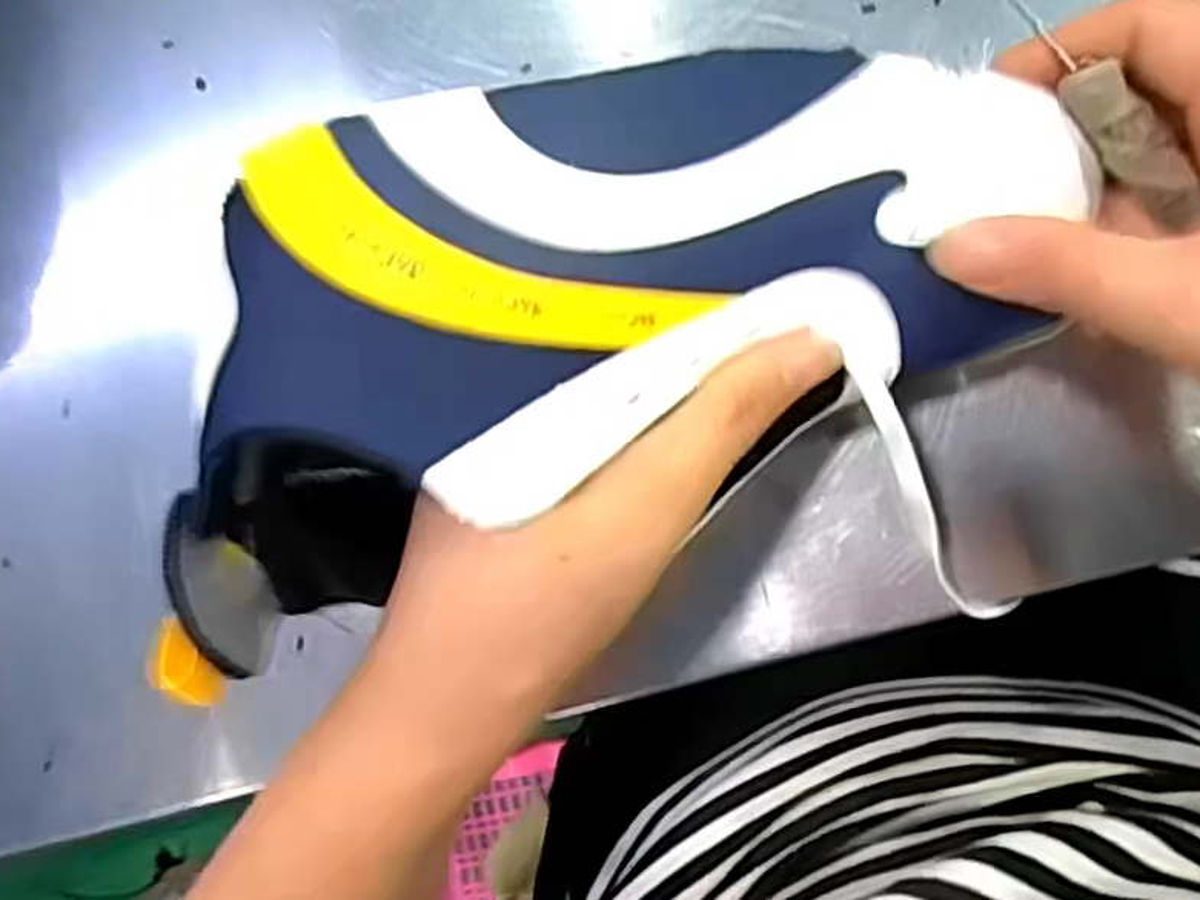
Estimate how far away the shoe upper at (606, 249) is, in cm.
23.3
